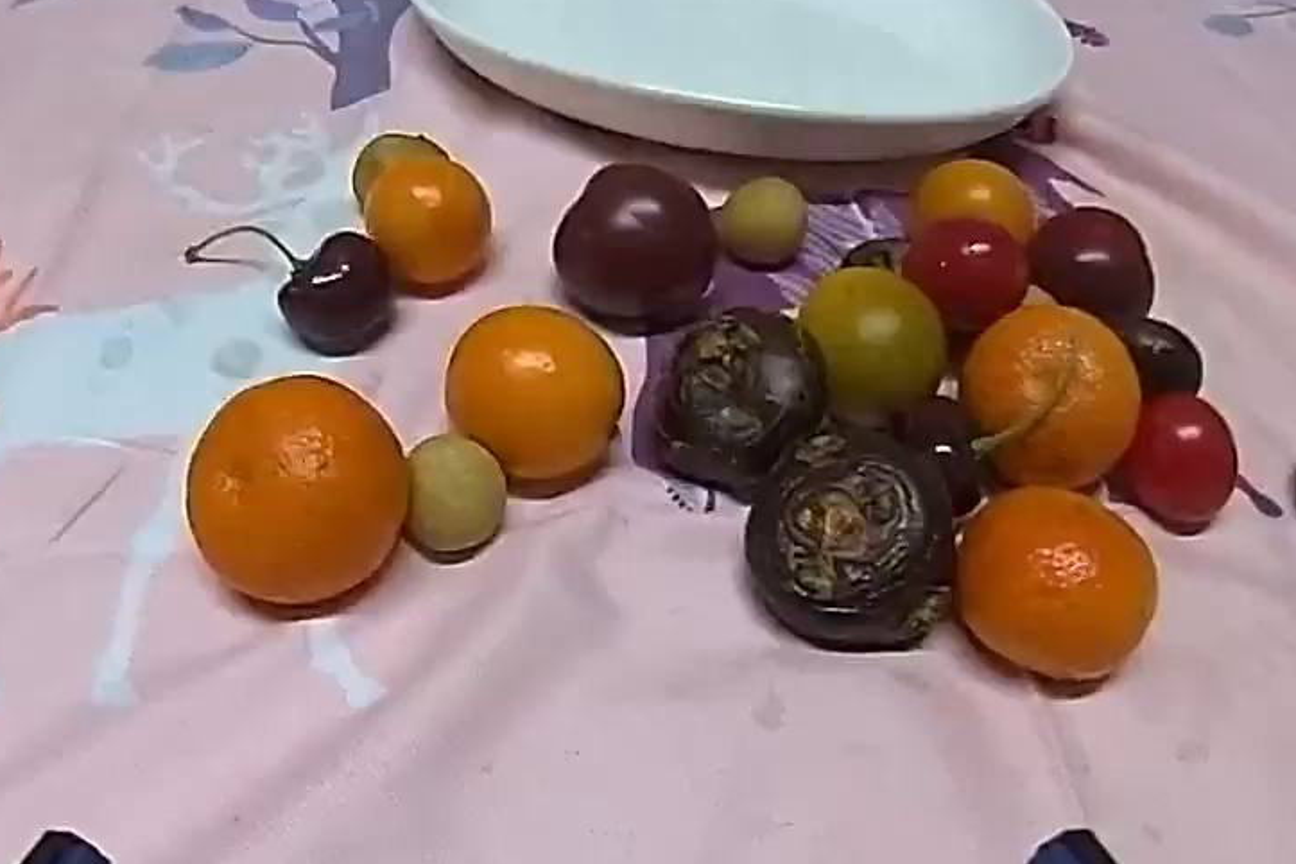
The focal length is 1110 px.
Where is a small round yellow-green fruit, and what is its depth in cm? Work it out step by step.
Pixel: (454, 479)
Endpoints: (453, 558), (460, 435)
Span in pixels = sqrt((460 - 453)**2 + (558 - 435)**2) = 123 px
Real span ~ 2.6 cm
Depth = focal length * real span / span in pixels = 1110 * 2.6 / 123 = 23.5 cm
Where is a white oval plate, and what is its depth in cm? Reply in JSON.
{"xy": [703, 17], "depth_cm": 41.6}
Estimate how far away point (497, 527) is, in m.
0.234
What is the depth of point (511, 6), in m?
0.411
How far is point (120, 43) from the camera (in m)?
0.400
